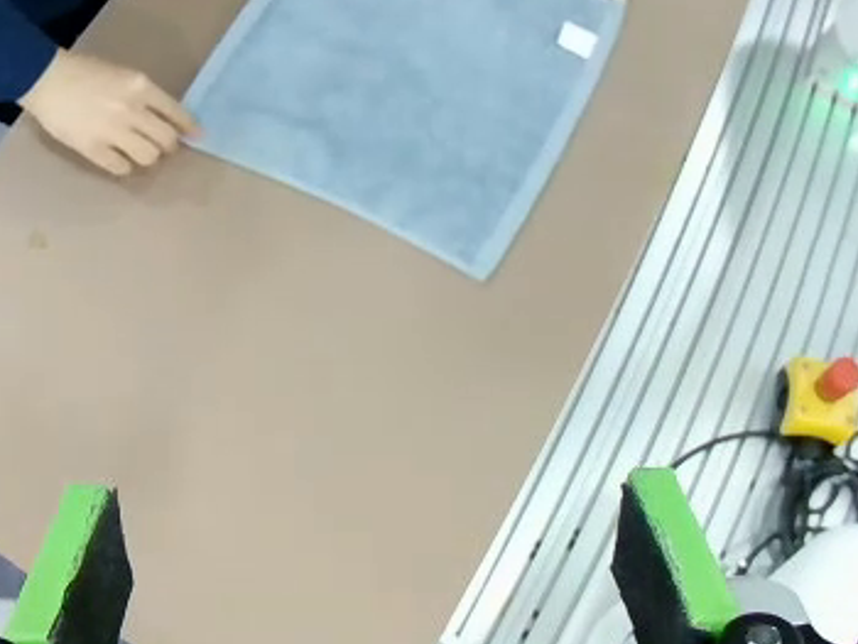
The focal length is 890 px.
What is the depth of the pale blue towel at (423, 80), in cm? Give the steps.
Actual span ≈ 34.7 cm
Edge pixels: (252, 0), (562, 146)
Apparent span = √((562 − 252)² + (146 − 0)²) = 343 px
Distance from the camera = focal length × actual span / apparent span = 890 × 34.7 / 343 = 90.0 cm
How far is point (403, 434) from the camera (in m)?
0.740
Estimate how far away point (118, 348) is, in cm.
77.0
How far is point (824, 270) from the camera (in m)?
0.925
